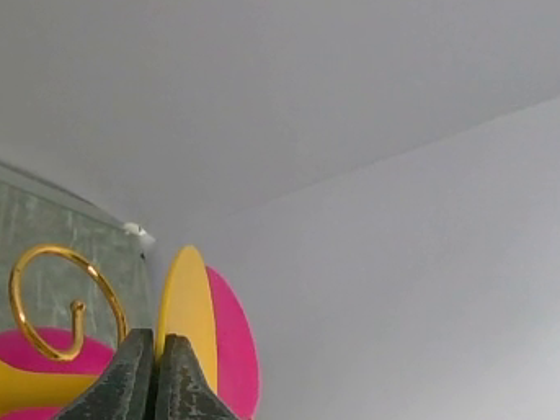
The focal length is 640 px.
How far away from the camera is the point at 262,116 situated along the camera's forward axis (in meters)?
0.752

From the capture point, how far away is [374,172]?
91.8 cm

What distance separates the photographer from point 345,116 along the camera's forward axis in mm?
793

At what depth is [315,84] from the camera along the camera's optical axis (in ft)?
2.338

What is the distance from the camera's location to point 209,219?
0.988 m

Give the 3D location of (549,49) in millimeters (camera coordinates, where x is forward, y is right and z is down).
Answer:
(751, 287, -170)

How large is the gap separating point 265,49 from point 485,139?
373mm

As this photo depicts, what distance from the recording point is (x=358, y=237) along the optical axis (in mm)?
902

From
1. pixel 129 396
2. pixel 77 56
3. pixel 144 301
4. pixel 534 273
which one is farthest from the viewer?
pixel 144 301

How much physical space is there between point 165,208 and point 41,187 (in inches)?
8.02

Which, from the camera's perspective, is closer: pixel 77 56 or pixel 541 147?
pixel 77 56

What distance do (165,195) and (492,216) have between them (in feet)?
1.401

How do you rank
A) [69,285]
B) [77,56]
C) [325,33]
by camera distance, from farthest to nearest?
1. [69,285]
2. [325,33]
3. [77,56]

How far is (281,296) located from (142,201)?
9.42 inches

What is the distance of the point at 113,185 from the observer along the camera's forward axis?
831 mm

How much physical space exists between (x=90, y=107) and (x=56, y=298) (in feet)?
0.752

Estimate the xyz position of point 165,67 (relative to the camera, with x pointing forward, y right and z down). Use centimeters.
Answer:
(62.9, -11.3, -13.8)

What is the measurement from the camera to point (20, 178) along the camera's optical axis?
0.736 metres

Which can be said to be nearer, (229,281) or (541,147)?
(541,147)

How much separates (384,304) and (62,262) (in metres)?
0.422

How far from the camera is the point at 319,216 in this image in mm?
930

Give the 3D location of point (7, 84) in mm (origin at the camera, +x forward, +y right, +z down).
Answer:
(593, -261, -121)

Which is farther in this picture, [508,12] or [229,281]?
[229,281]
